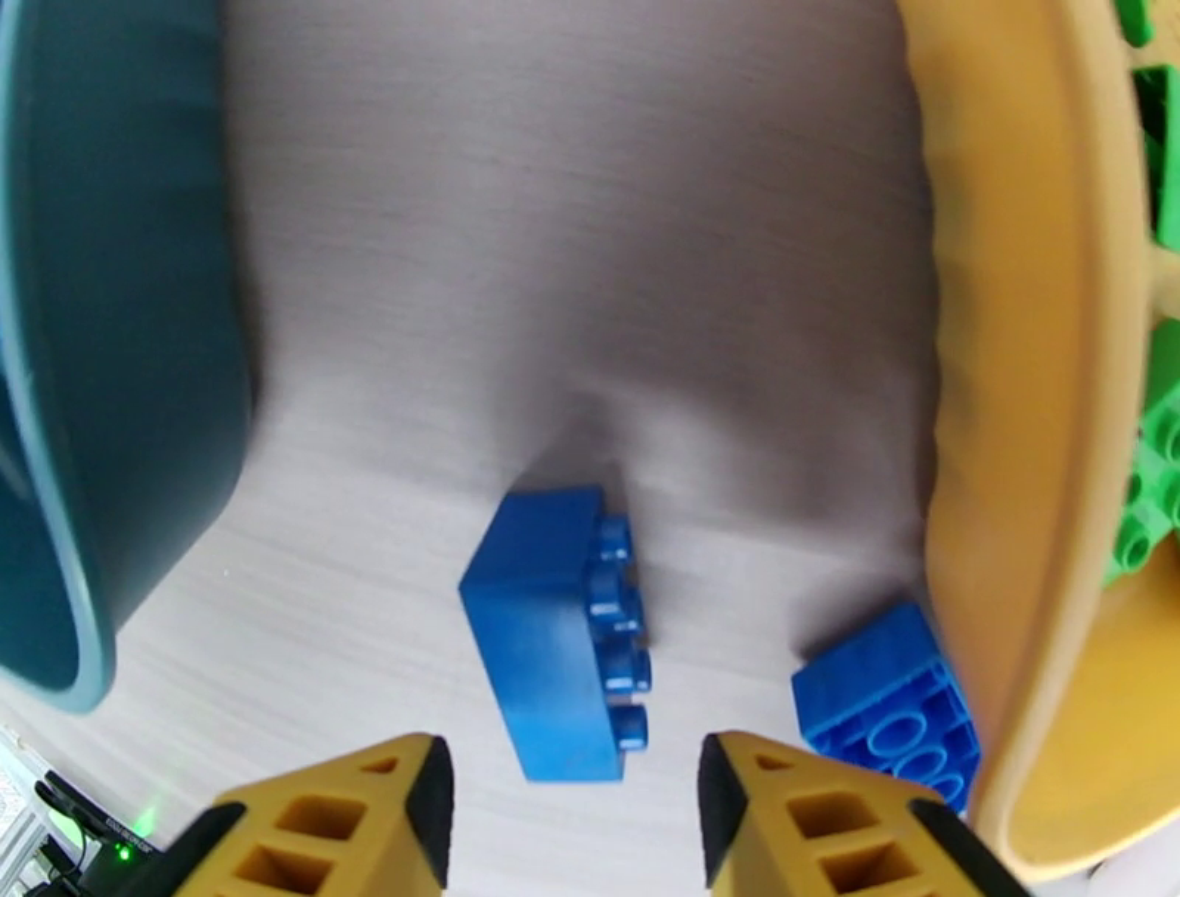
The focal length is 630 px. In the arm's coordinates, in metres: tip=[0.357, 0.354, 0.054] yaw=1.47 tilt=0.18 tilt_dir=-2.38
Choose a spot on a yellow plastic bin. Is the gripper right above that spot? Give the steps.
Yellow plastic bin: pixel (1005, 443)
Going straight down, the gripper lands at: (605, 727)
Offset right in the image ~ 0.049 m
Offset up in the image ~ 0.056 m
Image right, in the arm's axes = (cos(yaw), sin(yaw)) = (cos(1.47), sin(1.47)) = (0.101, 0.995)
Image up, in the arm's axes = (-sin(yaw), cos(yaw)) = (-0.995, 0.101)
Move = offset right * image right + offset up * image up = 0.049 * (0.101, 0.995) + 0.056 * (-0.995, 0.101) = (-0.051, 0.054) m
New position = tip + move = (0.357, 0.354) + (-0.051, 0.054) = (0.306, 0.408) m
Distance to move = sqrt((-0.051)**2 + 0.054**2) = 0.074 m
Lined up (within 0.02 m)? 0.074 >= 0.02, so no
